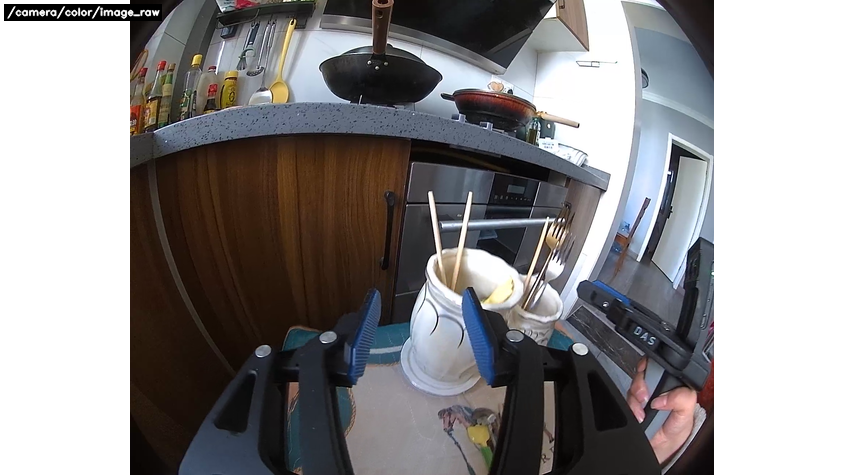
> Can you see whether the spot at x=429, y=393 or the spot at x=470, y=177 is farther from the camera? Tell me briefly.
The farther one is the spot at x=470, y=177.
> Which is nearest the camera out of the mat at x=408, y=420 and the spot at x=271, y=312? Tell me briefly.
Should be the mat at x=408, y=420.
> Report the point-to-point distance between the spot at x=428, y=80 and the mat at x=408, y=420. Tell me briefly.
Roughly 69.4 centimeters in a straight line.
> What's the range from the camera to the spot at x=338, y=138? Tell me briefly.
Roughly 29.5 centimeters from the viewpoint.
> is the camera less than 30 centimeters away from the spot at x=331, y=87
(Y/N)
N.
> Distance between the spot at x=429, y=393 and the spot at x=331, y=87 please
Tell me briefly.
The distance is about 69.5 centimeters.
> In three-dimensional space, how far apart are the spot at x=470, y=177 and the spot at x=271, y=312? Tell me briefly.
Roughly 49.1 centimeters.
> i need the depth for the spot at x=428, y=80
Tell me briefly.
Roughly 49.6 centimeters.
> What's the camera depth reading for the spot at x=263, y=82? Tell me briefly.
It's about 50.7 centimeters away.
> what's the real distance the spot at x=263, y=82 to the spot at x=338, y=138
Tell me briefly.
That's roughly 63.9 centimeters.
